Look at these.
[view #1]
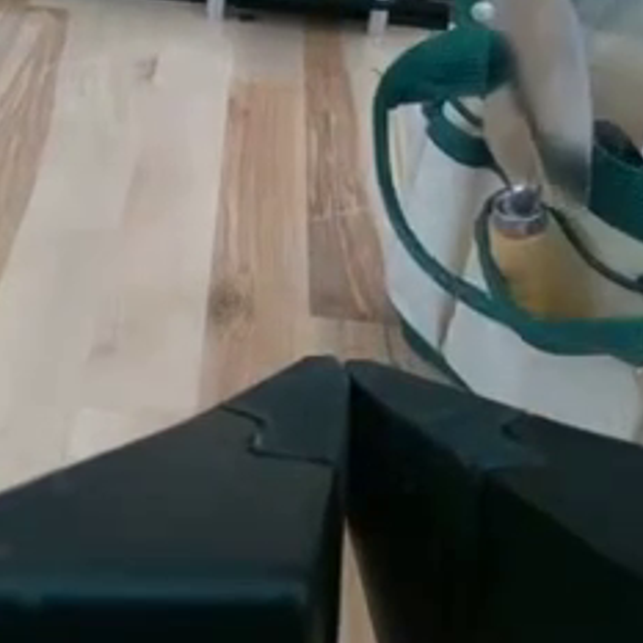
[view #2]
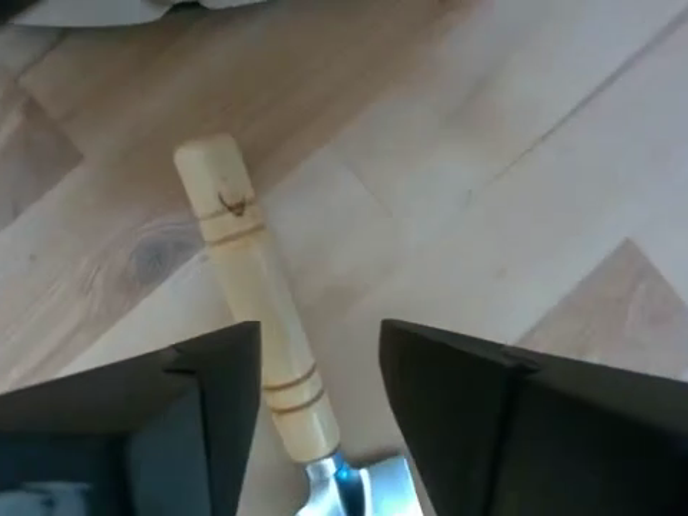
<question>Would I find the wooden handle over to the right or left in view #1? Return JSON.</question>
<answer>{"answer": "right"}</answer>
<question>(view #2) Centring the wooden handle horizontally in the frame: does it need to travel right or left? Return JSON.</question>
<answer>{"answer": "right"}</answer>
